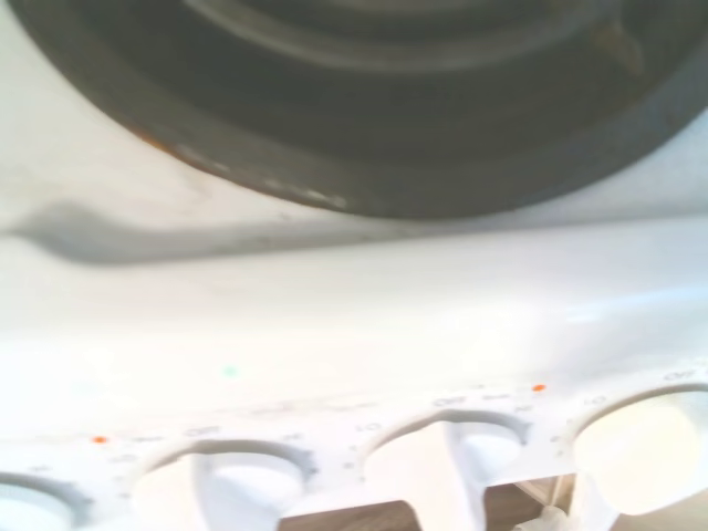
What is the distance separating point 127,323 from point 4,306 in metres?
0.027

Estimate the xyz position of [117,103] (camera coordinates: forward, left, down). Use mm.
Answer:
(166, 61, -41)

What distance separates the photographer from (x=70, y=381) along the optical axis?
15.3 cm

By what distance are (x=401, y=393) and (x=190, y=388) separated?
55 mm

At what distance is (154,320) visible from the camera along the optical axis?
152 mm

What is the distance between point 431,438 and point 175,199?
0.096 meters

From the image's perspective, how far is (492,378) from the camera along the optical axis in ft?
0.596

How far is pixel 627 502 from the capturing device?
22.0cm

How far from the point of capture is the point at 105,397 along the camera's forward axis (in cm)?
15.8

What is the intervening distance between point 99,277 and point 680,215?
0.149 metres

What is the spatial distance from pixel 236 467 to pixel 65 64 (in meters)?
0.115

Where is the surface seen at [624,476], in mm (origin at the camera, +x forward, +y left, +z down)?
(217, -85, 67)

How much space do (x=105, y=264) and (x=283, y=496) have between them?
90mm

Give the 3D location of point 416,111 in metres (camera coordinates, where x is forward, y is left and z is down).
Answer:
(0.175, -0.014, -0.042)

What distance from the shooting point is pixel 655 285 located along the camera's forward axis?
0.563 feet

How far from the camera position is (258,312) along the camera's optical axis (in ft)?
0.511

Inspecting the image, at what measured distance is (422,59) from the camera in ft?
0.584

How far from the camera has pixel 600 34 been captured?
184 mm
